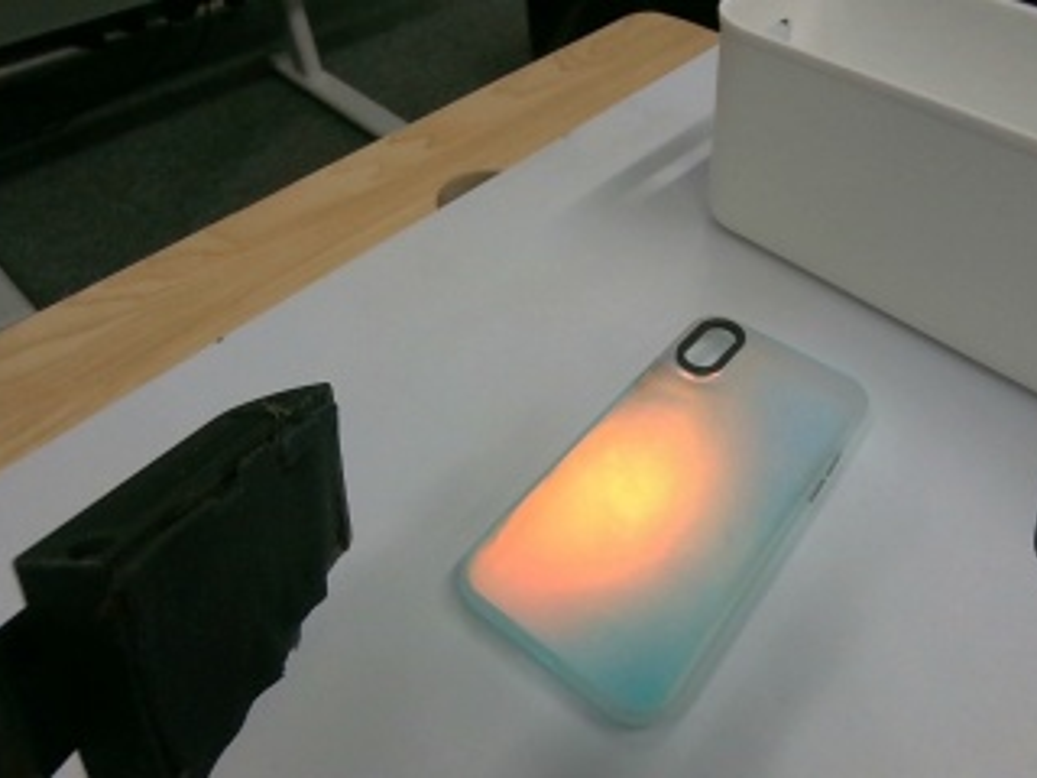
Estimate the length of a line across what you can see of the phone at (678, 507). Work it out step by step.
Real size: about 7.7 cm
Endpoints: (588, 435), (767, 579)
Size in the image = sqrt((767 - 588)^2 + (579 - 435)^2) = 230 px
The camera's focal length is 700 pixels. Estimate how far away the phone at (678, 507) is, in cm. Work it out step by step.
Depth = focal length * real size / size in the image = 700 * 7.7 / 230 = 23.4 cm
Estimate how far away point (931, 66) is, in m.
0.304
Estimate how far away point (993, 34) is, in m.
0.280
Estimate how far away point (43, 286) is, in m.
1.180
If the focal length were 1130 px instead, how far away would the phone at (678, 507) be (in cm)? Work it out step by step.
Depth = focal length * real size / size in the image = 1130 * 7.7 / 230 = 37.8 cm
